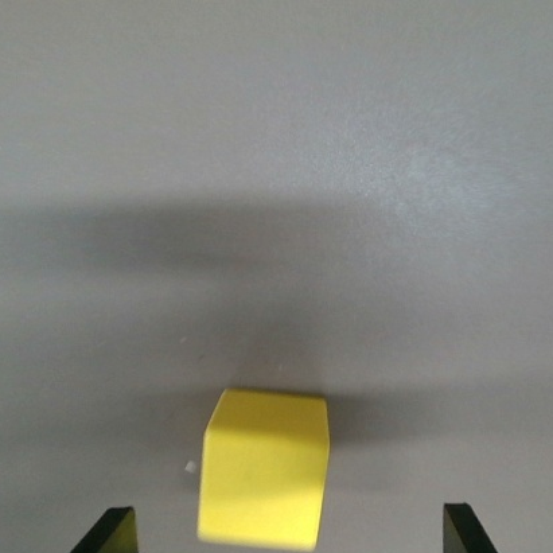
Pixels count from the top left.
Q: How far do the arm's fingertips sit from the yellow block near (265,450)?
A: about 4.9 cm
